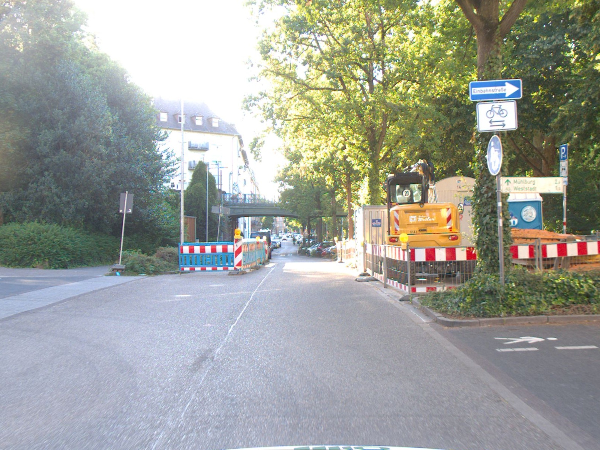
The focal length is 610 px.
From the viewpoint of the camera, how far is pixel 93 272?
21.4 metres

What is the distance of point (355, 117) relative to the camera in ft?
82.9

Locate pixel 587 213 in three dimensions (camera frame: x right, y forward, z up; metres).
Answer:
(12.30, 25.72, 0.49)

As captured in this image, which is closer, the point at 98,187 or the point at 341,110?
the point at 341,110

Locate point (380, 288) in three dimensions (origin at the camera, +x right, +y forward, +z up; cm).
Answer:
(191, 1433, -145)

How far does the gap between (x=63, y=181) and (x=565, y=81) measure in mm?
21820

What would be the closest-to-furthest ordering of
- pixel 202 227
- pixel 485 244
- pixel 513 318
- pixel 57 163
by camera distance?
pixel 513 318 → pixel 485 244 → pixel 57 163 → pixel 202 227

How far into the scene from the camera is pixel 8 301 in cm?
1243

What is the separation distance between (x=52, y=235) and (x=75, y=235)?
63.1 inches

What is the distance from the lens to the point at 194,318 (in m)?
10.1

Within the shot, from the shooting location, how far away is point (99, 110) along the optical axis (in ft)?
88.3

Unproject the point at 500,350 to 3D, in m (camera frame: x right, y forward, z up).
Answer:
(2.41, 7.23, -1.43)

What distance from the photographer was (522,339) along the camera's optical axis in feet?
25.6

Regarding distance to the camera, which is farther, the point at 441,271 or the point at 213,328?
the point at 441,271

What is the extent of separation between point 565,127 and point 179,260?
1692cm

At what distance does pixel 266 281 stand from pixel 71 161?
12249 millimetres

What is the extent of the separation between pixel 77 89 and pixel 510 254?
2121 centimetres

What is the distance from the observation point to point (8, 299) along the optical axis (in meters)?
12.8

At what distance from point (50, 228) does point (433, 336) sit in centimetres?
1865

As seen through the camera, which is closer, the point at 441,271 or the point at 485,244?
the point at 485,244

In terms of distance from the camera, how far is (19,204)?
80.9 ft

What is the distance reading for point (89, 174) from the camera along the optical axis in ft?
82.5

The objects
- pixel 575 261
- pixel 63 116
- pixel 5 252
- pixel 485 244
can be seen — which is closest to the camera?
pixel 485 244
